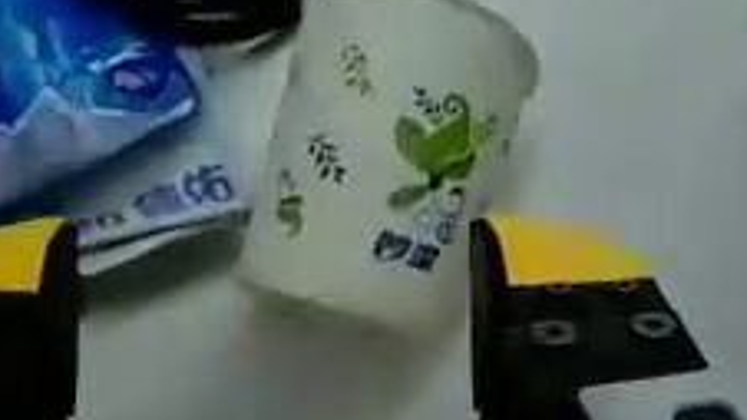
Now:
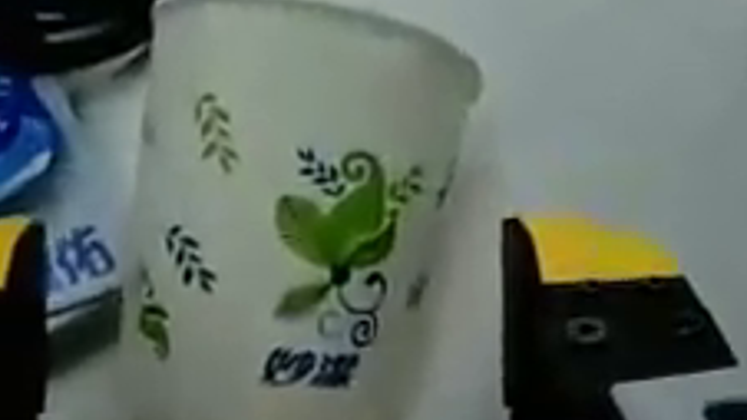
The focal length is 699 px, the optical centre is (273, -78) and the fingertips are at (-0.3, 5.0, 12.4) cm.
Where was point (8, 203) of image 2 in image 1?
[155, 135]
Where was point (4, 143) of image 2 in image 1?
[154, 91]
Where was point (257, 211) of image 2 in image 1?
[382, 126]
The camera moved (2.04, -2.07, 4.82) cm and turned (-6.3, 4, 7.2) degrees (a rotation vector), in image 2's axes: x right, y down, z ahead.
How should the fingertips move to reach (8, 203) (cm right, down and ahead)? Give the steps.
Match in image 1: (155, 135)
Lens distortion: too large to triangulate
Estimated depth ≈ 14.9 cm
Right of the camera ≈ -6.4 cm
Down from the camera ≈ 6.7 cm
From the fingertips = (right, down, depth) - fingertips = (-6.4, 6.7, 14.9) - (-0.3, 5.0, 12.4) = (-6.1, 1.7, 2.5) cm
Between the fingers? no
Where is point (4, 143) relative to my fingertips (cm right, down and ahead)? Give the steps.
Match in image 1: (154, 91)
Lens distortion: too large to triangulate
Estimated depth ≈ 15.5 cm
Right of the camera ≈ -6.5 cm
Down from the camera ≈ 5.4 cm
From the fingertips = (right, down, depth) - fingertips = (-6.5, 5.4, 15.5) - (-0.3, 5.0, 12.4) = (-6.2, 0.4, 3.1) cm
Between the fingers? no
